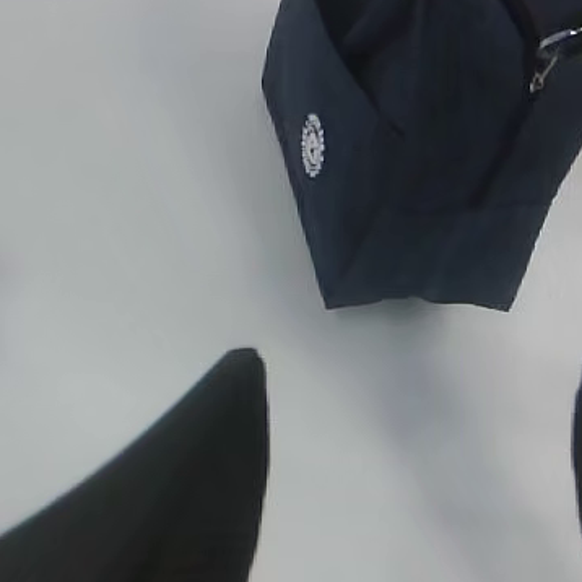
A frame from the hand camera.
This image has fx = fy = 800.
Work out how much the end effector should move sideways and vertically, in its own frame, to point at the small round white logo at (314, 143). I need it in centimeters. You'd move 5.4 centimeters to the left and 5.5 centimeters down.
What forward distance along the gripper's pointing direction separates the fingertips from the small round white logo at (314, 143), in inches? 11.9 inches ahead.
